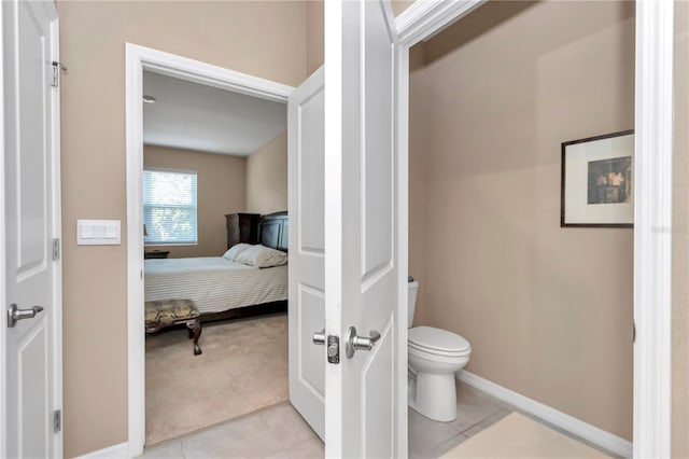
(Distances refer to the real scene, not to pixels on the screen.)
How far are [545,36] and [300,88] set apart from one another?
1.46m

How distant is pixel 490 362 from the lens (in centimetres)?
216

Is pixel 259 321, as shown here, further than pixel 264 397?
Yes

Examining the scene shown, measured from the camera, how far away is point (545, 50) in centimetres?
186

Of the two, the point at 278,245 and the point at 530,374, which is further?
the point at 278,245

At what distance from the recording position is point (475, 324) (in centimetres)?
224

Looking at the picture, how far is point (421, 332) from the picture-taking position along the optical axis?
2.06 metres

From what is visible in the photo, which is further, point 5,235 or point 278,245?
point 278,245

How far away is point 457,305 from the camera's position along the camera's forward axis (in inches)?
92.7

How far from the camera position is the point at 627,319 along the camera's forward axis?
157 centimetres

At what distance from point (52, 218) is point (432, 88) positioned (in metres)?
2.47

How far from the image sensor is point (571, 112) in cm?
177

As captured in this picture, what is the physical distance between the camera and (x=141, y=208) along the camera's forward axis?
62.2 inches

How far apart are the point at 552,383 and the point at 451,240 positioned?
3.43ft

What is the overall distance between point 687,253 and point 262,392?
2.25m

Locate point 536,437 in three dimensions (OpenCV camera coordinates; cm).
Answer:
(102, 111, 170)

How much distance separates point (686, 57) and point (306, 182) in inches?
57.3

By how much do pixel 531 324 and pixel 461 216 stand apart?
2.71 feet

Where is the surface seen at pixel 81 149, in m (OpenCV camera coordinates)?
(-1.21, -0.37, 1.47)

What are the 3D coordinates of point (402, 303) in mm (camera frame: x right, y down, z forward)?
(251, 322, 1396)

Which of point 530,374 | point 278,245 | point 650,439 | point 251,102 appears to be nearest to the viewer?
point 650,439

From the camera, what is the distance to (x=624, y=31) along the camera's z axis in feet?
5.09

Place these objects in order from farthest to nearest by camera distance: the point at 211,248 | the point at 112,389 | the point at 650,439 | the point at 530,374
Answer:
1. the point at 211,248
2. the point at 530,374
3. the point at 112,389
4. the point at 650,439
